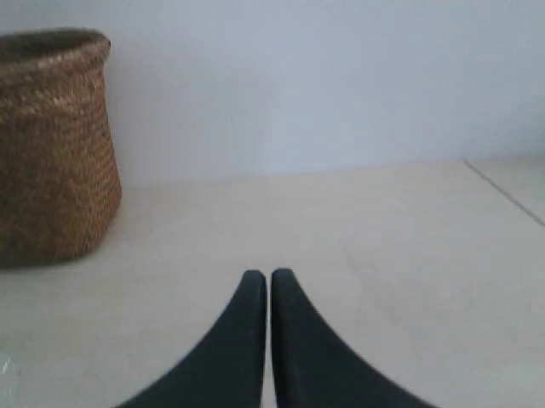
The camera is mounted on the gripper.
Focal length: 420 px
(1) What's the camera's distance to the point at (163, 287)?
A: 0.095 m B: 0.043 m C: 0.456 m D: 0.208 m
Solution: C
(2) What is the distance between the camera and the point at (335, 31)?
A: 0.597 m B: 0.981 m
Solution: A
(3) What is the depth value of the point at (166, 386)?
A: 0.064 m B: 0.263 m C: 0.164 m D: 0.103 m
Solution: A
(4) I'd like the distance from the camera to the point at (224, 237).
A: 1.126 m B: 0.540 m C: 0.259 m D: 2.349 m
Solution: B
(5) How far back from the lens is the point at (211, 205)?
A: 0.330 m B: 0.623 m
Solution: B
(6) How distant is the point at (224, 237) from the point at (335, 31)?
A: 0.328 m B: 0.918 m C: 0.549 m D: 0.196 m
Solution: A
